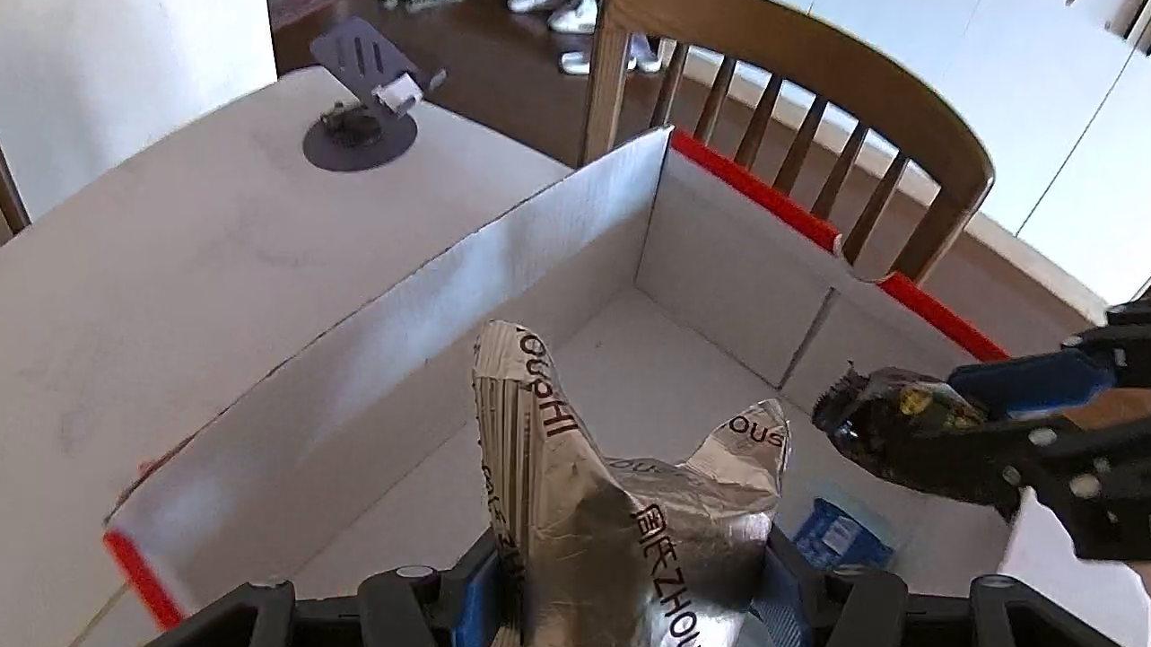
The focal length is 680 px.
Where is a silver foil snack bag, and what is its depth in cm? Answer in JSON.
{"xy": [636, 563], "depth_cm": 11.5}
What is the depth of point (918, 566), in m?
0.272
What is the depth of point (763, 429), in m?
0.145
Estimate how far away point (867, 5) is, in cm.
150.8
